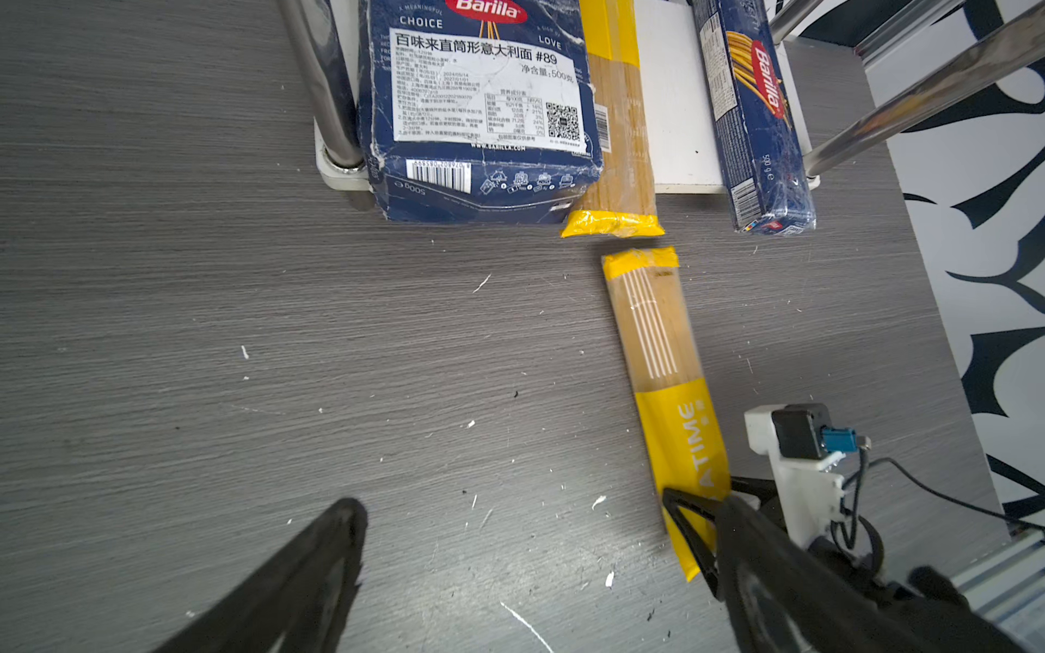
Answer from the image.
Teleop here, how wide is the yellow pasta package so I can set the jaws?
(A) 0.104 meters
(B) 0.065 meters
(B)
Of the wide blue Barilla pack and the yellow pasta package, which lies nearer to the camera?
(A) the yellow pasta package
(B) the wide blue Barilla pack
(B)
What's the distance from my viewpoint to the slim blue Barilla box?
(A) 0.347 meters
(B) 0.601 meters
(A)
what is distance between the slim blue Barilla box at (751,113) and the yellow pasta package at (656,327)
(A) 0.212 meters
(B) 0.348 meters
(A)
